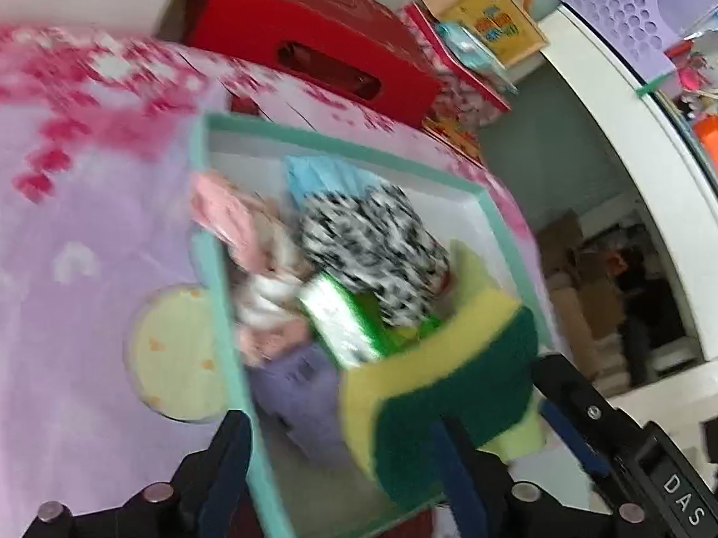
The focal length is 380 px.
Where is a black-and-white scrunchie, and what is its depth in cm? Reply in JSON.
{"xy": [372, 242], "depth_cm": 15.2}
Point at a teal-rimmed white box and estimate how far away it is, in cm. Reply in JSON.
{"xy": [314, 512], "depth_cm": 17.0}
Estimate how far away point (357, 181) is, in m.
0.25
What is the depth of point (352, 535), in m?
0.15
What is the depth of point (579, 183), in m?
1.23
